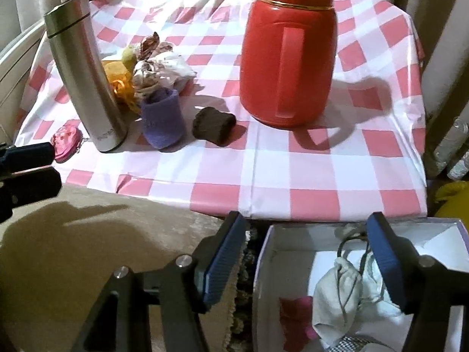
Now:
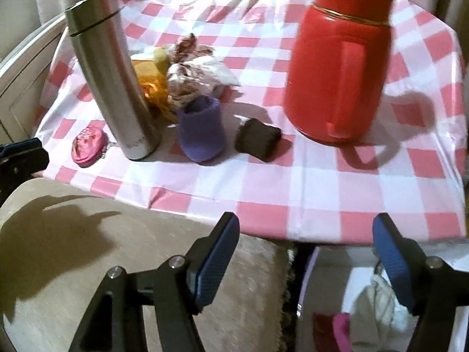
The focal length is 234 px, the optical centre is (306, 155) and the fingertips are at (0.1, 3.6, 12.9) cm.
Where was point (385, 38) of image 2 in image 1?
[329, 23]
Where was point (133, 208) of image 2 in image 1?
[108, 197]
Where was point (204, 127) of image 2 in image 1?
[164, 116]
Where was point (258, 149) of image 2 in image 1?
[212, 134]
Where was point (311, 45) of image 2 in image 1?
[257, 34]
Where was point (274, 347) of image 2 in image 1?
[227, 322]
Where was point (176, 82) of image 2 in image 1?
[140, 77]
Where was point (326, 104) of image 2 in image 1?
[272, 88]
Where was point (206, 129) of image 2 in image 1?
[165, 118]
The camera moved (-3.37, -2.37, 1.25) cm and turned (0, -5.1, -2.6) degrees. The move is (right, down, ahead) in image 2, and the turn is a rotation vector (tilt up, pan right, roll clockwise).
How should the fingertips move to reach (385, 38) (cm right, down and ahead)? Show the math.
Match in image 1: (329, 23)
Lens distortion: too large to triangulate
Depth: about 21.7 cm
Right of the camera: about 8.5 cm
Down from the camera: about -12.5 cm
From the fingertips = (right, down, depth) - fingertips = (8.5, -12.5, 21.7) - (0.1, 3.6, 12.9) = (8.4, -16.1, 8.8) cm
Between the fingers? no
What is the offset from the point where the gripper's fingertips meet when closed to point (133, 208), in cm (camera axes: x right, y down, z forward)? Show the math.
Match in image 1: (108, 197)
Lens distortion: too large to triangulate
Depth: about 19.6 cm
Right of the camera: about -18.5 cm
Down from the camera: about 5.7 cm
From the fingertips = (right, down, depth) - fingertips = (-18.5, 5.7, 19.6) - (0.1, 3.6, 12.9) = (-18.6, 2.1, 6.7) cm
Between the fingers? no
